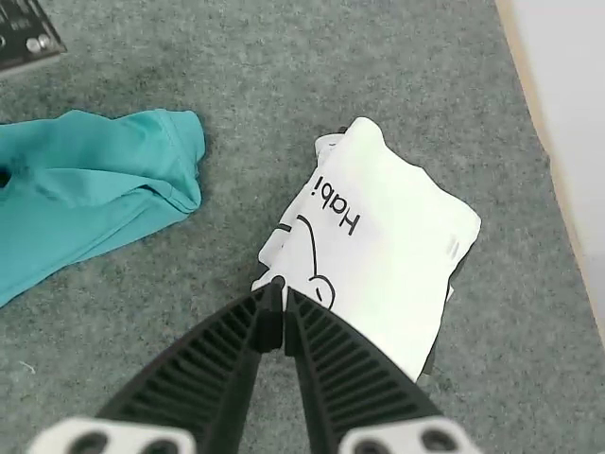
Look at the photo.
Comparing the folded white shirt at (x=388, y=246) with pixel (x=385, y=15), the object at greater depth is pixel (x=385, y=15).
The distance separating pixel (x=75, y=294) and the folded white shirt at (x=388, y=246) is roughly 22.8 centimeters.
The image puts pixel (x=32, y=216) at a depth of 28.3 centimeters.
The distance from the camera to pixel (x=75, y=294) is 29.6 centimeters.
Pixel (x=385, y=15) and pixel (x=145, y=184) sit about 31.0 centimeters from each other.
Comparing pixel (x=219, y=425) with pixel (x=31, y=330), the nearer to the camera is pixel (x=219, y=425).
